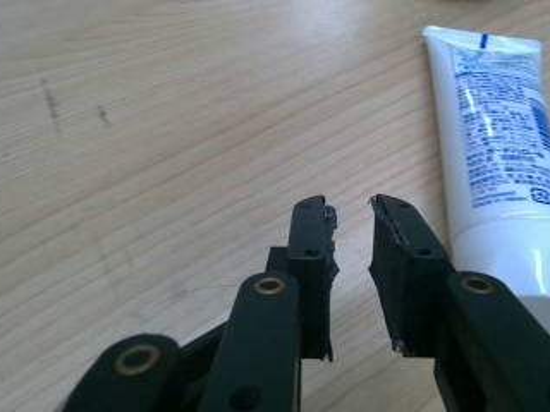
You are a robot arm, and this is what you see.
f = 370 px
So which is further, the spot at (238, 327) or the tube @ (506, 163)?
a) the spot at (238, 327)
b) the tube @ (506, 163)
b)

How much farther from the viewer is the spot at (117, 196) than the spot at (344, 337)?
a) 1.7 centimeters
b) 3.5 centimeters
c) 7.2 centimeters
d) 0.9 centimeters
b)

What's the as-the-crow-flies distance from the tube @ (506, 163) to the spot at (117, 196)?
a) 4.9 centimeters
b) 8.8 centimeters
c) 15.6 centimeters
c)

